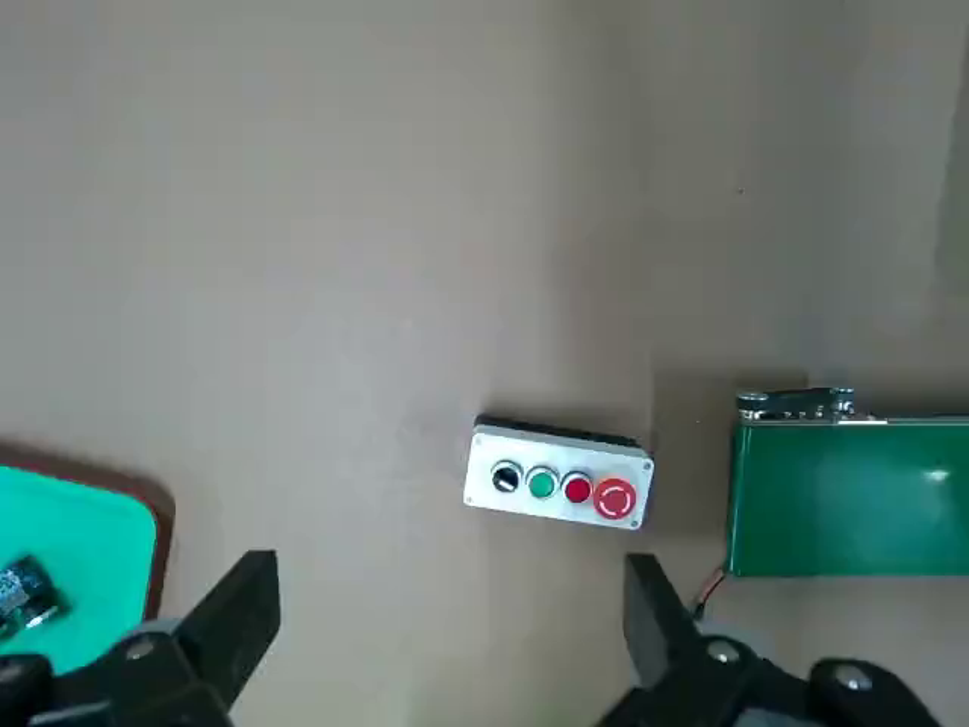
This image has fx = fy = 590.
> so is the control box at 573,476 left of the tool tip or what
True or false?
False
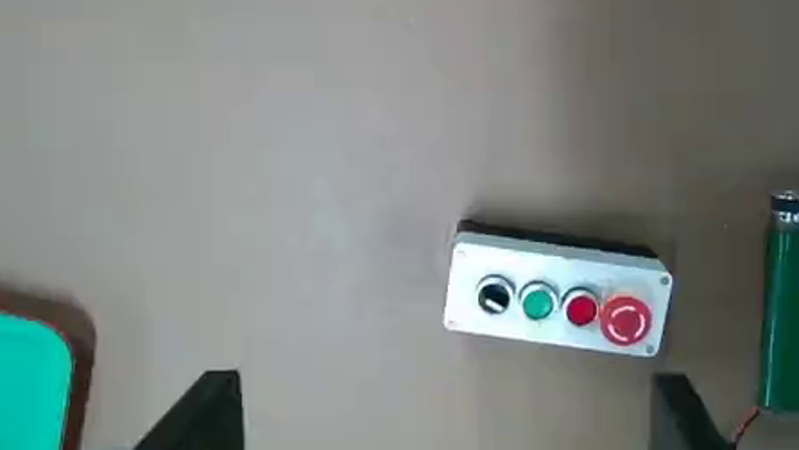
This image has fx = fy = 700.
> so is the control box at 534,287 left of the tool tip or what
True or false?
False
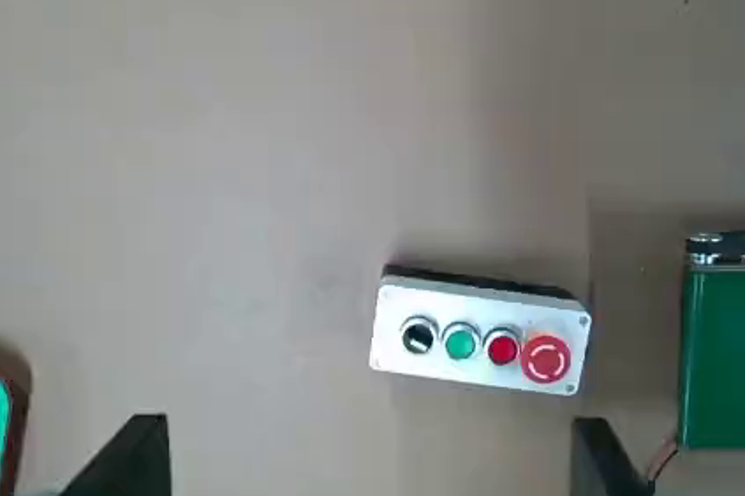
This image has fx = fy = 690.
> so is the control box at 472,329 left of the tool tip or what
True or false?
False
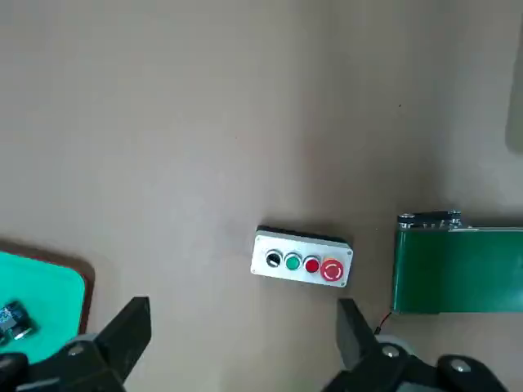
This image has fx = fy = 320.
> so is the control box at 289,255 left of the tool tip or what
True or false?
False
